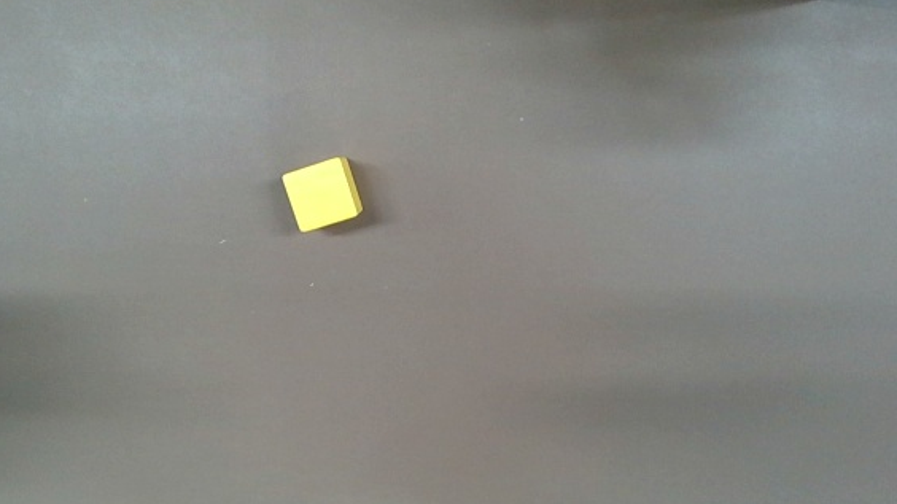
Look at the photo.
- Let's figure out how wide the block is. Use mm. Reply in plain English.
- Looks like 56 millimetres.
